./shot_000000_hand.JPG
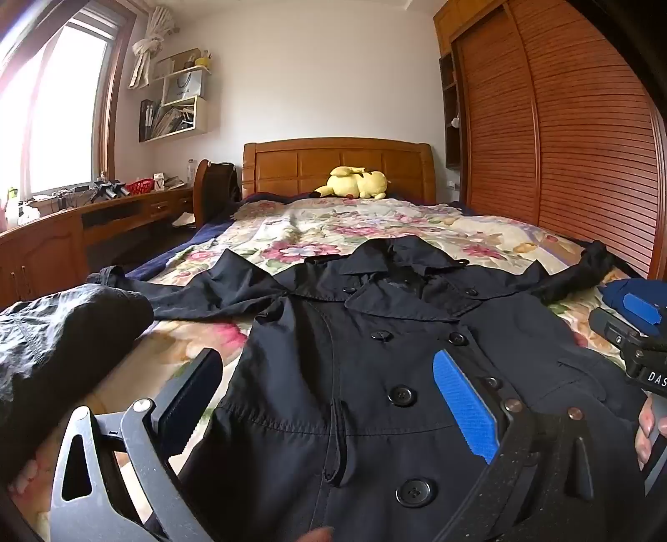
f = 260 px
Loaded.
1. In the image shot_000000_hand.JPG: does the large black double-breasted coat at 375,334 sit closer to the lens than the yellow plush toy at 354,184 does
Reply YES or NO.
YES
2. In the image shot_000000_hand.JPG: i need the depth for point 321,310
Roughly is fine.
0.36 metres
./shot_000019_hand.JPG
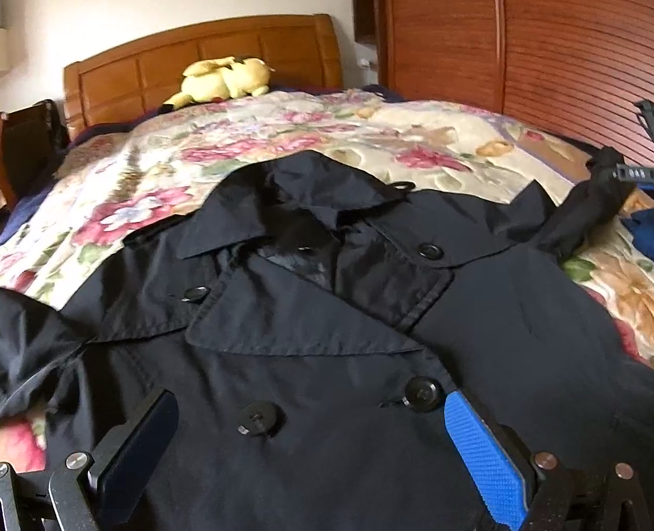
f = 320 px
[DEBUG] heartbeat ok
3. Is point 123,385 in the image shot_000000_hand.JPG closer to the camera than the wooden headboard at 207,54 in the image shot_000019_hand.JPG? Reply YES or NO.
YES
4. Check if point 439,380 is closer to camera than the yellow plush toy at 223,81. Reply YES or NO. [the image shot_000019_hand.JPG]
YES
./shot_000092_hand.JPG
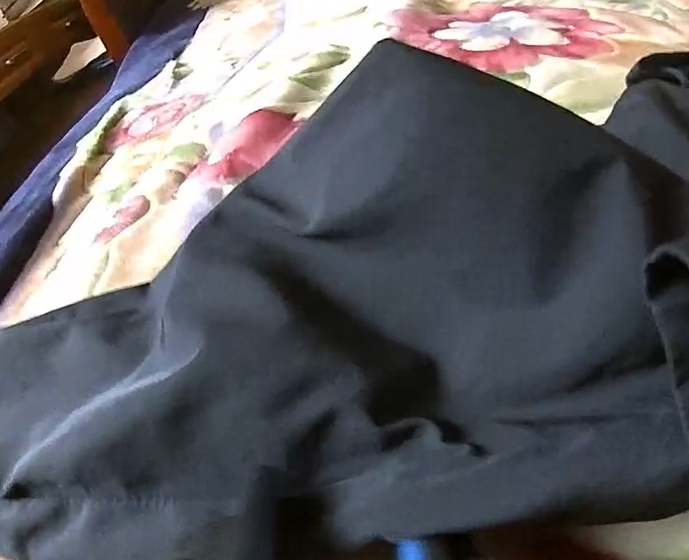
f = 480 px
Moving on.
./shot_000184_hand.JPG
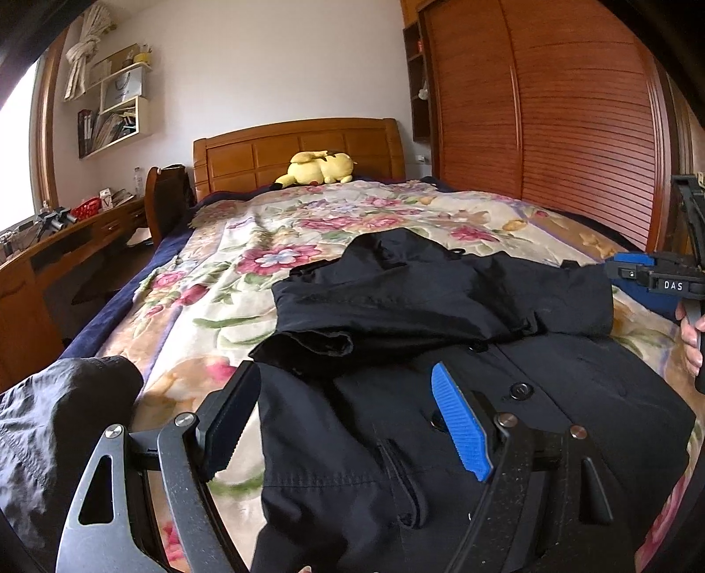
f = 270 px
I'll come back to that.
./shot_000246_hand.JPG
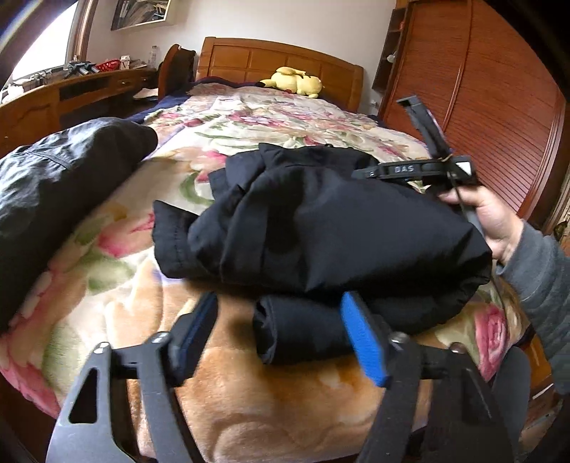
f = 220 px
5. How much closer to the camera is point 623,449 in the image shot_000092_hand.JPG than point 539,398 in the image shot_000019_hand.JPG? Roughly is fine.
0.06 metres
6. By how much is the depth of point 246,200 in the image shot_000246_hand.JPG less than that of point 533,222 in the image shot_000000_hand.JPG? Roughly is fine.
0.76 metres
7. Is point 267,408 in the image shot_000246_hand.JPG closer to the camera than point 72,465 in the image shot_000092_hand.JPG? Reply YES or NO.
YES
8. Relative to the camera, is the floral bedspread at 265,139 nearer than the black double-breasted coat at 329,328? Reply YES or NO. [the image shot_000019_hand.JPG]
NO
